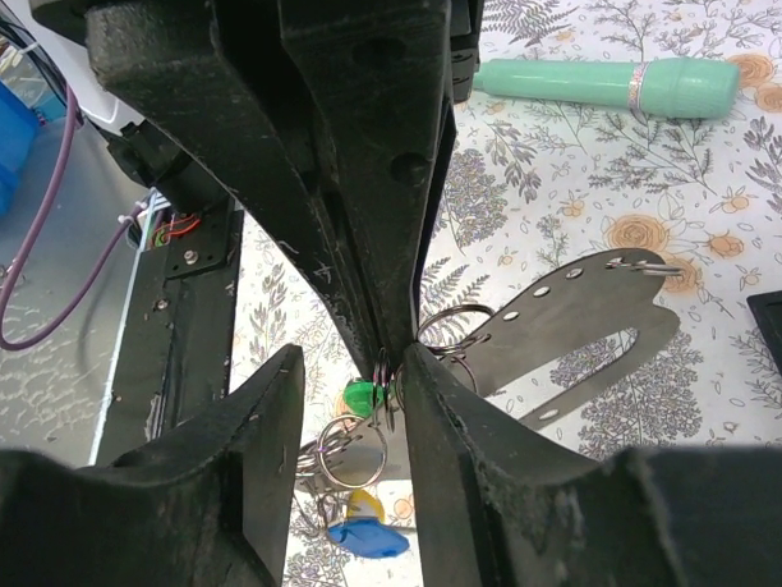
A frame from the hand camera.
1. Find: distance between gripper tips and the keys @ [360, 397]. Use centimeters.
2.7 cm
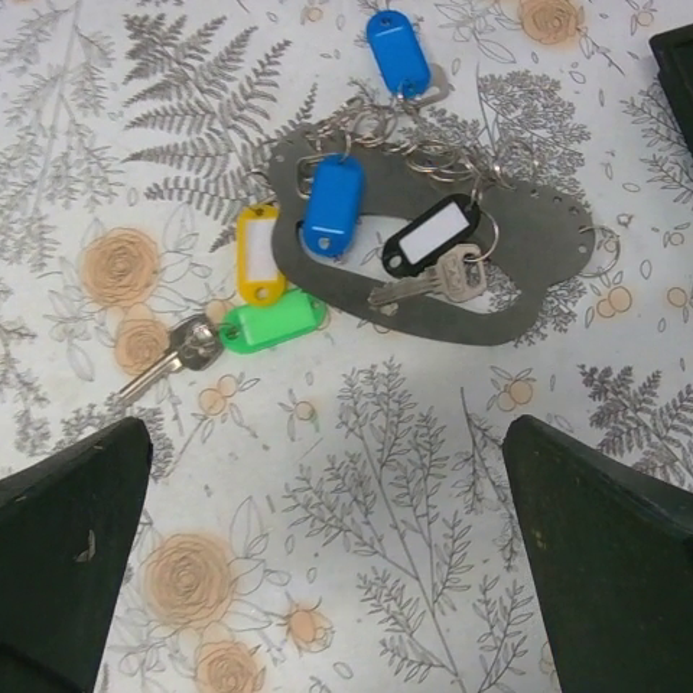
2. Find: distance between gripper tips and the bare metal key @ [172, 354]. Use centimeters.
15.4 cm
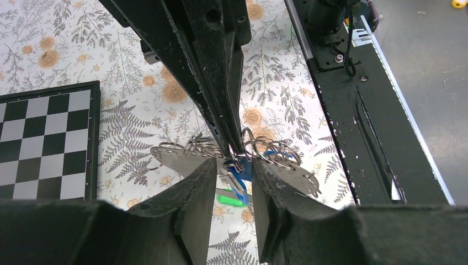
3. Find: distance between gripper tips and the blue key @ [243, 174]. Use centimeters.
1.4 cm
